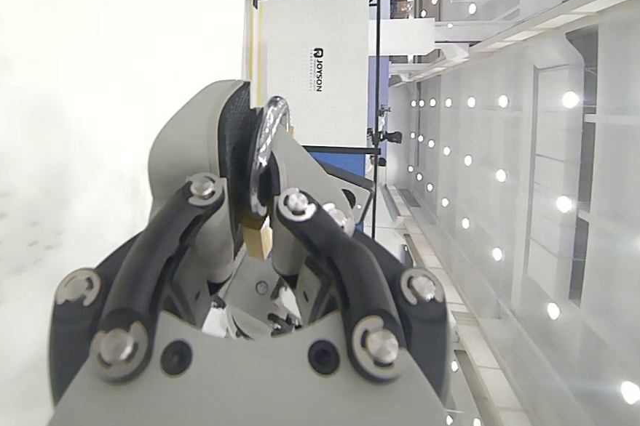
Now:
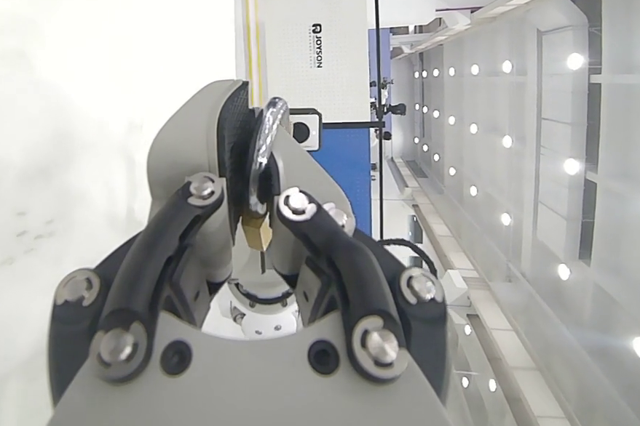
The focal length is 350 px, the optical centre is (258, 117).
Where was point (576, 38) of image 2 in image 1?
[572, 77]
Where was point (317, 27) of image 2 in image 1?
[319, 51]
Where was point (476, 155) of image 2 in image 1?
[469, 188]
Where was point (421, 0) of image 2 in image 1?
[421, 31]
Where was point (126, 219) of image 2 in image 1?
[129, 234]
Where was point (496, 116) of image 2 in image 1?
[490, 150]
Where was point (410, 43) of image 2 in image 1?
[408, 72]
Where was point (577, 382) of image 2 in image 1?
[563, 425]
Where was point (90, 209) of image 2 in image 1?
[97, 222]
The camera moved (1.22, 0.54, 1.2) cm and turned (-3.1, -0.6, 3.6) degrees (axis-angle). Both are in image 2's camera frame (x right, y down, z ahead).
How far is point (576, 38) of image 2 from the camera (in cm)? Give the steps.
Match in image 1: (572, 77)
Lens distortion: too large to triangulate
Depth by eye ≈ 398.7 cm
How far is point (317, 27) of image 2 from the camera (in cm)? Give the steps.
Match in image 1: (319, 51)
Lens distortion: small
Without the rotation = (319, 51) rotated by (3.1, 0.6, -3.6) degrees = (319, 27)
Parallax in x = 319 − 317 = 2 px, too small to triangulate
Depth by eye ≈ 308.1 cm
